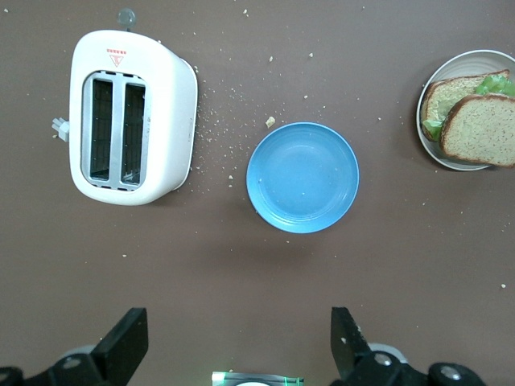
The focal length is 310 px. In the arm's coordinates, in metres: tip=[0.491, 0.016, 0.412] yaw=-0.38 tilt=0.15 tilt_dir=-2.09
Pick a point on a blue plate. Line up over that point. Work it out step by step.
Blue plate: at (302, 172)
Spot straight below the gripper: (259, 177)
Error right in the picture ~ 0.078 m
Error up in the picture ~ 0.009 m
Picture right, in the arm's axes = (cos(yaw), sin(yaw)) = (cos(-0.38), sin(-0.38)) = (0.929, -0.371)
Picture up, in the arm's axes = (-sin(yaw), cos(yaw)) = (0.371, 0.929)
Move = error right * picture right + error up * picture up = 0.078 * (0.929, -0.371) + 0.009 * (0.371, 0.929) = (0.076, -0.021) m
New position = tip + move = (0.491, 0.016) + (0.076, -0.021) = (0.567, -0.005) m
Length of the move = sqrt(0.076**2 + (-0.021)**2) = 0.079 m
Lined up already (within 0.02 m)? 0.079 >= 0.02, so no
